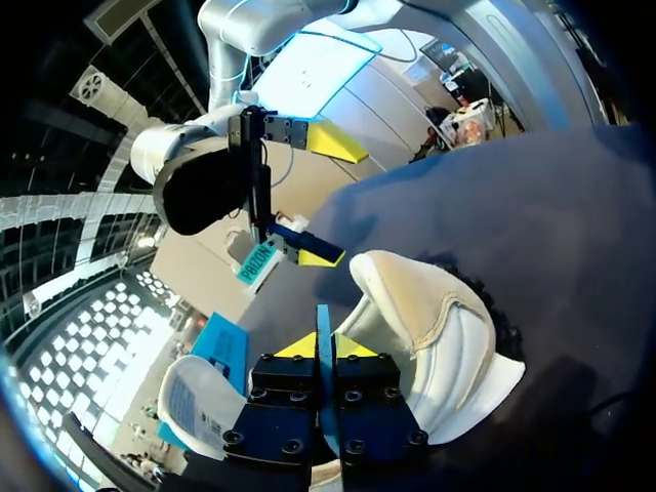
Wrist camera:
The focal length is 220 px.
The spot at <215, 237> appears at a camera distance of 84.9 in.
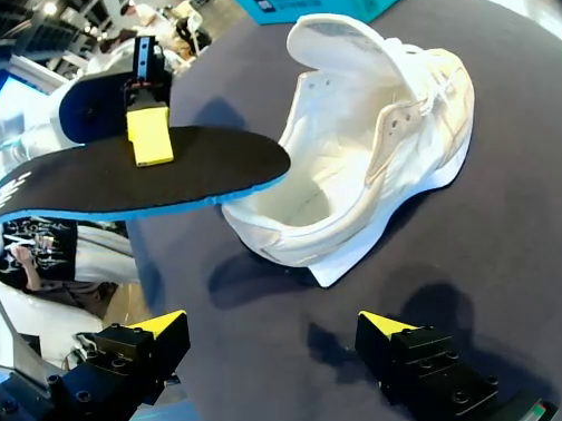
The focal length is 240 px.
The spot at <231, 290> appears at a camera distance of 10.5 in.
